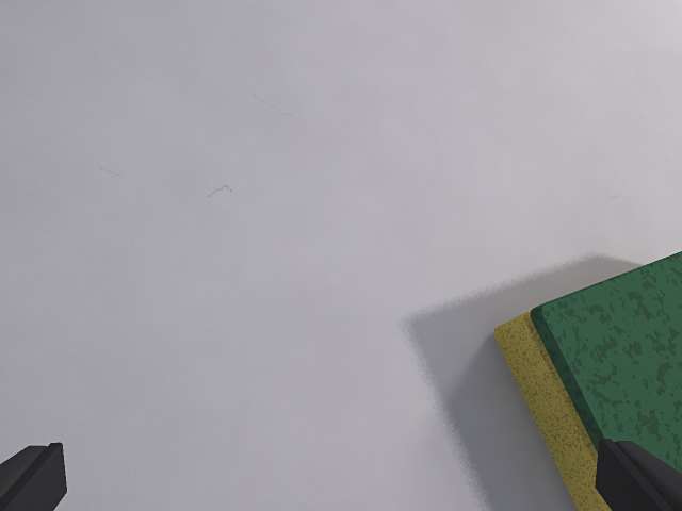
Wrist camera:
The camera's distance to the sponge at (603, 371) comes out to 21.4 centimetres.
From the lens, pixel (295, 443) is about 18.9 centimetres away.
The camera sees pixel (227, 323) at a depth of 19.5 centimetres.
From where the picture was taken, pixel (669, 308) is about 24.1 centimetres away.
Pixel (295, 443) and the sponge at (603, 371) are 10.8 centimetres apart.
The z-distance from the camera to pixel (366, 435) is 19.9 centimetres.
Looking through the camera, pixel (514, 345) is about 22.6 centimetres away.
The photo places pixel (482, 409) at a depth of 22.1 centimetres.
